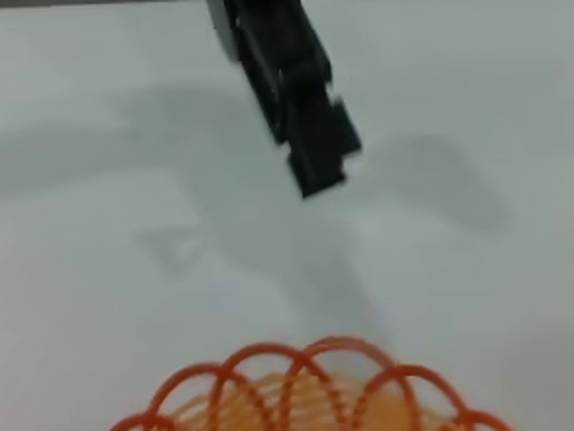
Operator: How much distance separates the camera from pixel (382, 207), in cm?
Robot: 57.8 centimeters
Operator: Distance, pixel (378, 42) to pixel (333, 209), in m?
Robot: 0.211 meters
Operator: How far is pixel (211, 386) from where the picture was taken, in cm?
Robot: 39.1 centimeters
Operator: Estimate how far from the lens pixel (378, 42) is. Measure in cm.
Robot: 75.1 centimeters
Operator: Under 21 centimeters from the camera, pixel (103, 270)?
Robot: no
